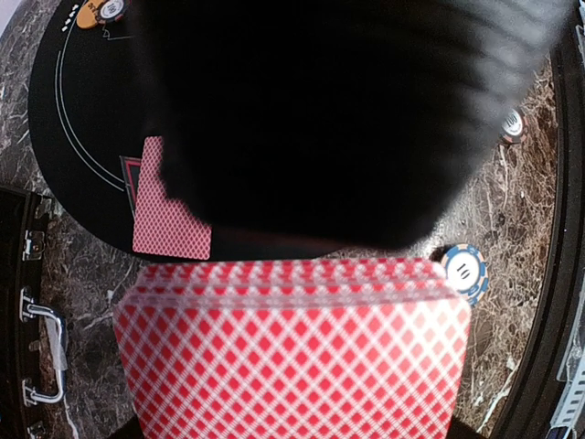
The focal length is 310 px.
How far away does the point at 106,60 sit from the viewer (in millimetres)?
242

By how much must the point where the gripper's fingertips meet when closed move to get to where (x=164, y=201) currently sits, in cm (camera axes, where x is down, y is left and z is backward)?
(-6.8, 8.9, -12.3)

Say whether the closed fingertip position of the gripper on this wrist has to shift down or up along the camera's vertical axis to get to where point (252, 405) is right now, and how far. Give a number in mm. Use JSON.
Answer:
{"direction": "up", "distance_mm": 22}

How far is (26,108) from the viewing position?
0.249 m

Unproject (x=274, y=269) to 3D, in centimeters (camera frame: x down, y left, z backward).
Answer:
(0.9, 0.2, -5.7)

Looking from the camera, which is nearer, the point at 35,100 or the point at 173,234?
the point at 173,234

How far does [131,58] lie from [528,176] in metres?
0.370

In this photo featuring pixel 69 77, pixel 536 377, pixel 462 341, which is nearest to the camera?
pixel 462 341

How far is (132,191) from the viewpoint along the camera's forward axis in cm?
22.6

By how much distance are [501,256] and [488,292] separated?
1.20 inches

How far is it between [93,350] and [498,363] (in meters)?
0.349

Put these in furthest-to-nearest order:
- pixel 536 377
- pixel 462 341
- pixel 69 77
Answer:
pixel 69 77 > pixel 536 377 > pixel 462 341

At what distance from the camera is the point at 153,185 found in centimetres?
21.6

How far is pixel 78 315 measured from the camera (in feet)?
0.750

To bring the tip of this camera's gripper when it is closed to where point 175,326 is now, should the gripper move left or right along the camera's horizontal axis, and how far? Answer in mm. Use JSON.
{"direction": "left", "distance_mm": 20}

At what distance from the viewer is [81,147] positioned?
0.777ft

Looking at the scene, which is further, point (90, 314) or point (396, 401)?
point (90, 314)

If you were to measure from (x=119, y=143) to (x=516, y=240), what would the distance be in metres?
0.341

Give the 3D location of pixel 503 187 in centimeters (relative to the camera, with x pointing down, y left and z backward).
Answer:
(-2.7, -17.9, -21.3)

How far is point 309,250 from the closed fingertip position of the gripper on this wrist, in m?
0.131

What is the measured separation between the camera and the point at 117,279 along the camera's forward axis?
0.228 metres

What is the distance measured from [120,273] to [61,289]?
73 millimetres

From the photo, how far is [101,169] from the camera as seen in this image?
233 millimetres

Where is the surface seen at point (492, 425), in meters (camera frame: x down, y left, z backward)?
(0.185, -0.188, -0.197)

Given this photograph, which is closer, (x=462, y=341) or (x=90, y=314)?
(x=462, y=341)

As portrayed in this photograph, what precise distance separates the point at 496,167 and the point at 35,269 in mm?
412

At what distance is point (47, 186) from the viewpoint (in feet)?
0.778
